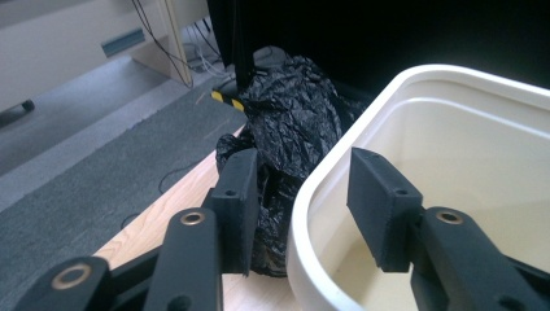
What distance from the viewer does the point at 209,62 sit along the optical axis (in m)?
1.82

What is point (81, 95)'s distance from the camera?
1.62 m

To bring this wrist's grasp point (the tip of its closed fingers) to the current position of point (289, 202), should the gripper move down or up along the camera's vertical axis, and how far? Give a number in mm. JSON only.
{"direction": "down", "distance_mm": 41}

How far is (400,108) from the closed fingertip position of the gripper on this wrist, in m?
0.12

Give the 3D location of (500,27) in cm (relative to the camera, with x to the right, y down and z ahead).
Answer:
(70.6, -40.2, 88.0)

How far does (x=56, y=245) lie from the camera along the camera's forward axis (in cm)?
103.0

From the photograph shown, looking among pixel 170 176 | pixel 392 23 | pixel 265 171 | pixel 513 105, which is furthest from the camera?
pixel 170 176

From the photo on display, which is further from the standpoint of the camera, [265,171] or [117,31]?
[117,31]

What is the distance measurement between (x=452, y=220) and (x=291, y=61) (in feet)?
1.16

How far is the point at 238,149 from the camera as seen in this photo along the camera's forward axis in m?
0.38

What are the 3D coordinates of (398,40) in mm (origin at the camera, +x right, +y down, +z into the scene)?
(491, -458, 1118)

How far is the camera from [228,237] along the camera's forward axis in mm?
77

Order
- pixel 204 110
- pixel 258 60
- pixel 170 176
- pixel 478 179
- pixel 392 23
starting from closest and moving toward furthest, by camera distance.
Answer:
pixel 478 179, pixel 392 23, pixel 170 176, pixel 204 110, pixel 258 60

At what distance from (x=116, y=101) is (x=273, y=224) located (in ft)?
5.33

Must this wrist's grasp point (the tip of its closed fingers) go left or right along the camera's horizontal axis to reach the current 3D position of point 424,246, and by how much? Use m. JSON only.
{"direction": "right", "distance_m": 0.027}

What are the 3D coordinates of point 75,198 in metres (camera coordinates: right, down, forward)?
(-0.831, 0.181, 1.162)

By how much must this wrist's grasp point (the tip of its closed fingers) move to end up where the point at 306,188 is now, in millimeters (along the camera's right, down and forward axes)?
(3, 6, 4)

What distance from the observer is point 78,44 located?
45.28 inches

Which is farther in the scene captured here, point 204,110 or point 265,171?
point 204,110

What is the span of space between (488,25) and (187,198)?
1.05 m

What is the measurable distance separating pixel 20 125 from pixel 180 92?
0.83m

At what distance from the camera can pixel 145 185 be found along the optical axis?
3.950 ft

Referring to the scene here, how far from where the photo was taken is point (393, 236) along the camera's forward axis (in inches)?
3.06

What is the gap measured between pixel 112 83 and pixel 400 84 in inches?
74.94

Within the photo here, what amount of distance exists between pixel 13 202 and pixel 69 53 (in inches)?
25.75

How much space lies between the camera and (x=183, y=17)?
1480mm

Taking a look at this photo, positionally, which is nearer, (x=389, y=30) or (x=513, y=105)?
(x=513, y=105)
